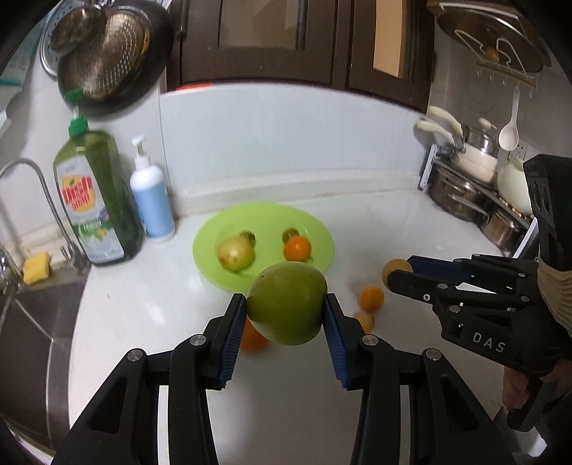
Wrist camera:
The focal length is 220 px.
Okay, so there's the large green fruit @ [286, 294]. Is the green plate @ [267, 220] closer to the camera than that, or farther?
farther
With the gripper camera view in mind, would the large green fruit @ [286, 294] be wider than 2 inches? Return a boolean.
false
To bring the green plate @ [267, 220] over to the large green fruit @ [286, 294], does the robot need to move it down or up in the image?
down
